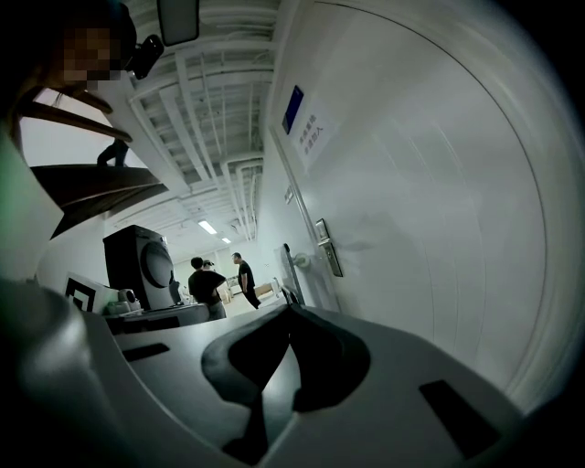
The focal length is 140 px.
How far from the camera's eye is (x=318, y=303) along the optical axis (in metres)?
1.214

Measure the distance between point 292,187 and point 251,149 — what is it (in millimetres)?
992

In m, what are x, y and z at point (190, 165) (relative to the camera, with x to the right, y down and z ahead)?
(-1.397, -0.980, 1.535)

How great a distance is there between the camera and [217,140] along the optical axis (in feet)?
4.097

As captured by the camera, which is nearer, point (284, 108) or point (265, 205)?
point (284, 108)

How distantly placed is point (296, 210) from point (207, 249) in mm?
4733

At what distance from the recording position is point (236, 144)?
1471mm

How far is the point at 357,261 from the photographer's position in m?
0.556

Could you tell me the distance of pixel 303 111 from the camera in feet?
1.793

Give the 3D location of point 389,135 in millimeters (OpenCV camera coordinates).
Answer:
(267, -273, 276)

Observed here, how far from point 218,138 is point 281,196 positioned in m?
1.036

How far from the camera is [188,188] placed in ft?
5.442

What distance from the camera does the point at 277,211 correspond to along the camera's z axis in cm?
160.3

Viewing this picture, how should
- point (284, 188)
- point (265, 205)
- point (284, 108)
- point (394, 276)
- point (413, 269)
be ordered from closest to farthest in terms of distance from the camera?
point (413, 269)
point (394, 276)
point (284, 108)
point (284, 188)
point (265, 205)

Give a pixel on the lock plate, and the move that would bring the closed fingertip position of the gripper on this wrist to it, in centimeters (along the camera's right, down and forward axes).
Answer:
(326, 247), offset (20.1, 0.7, 63.3)

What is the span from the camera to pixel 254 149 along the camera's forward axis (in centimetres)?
147.5

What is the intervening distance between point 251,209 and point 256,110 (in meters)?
2.075
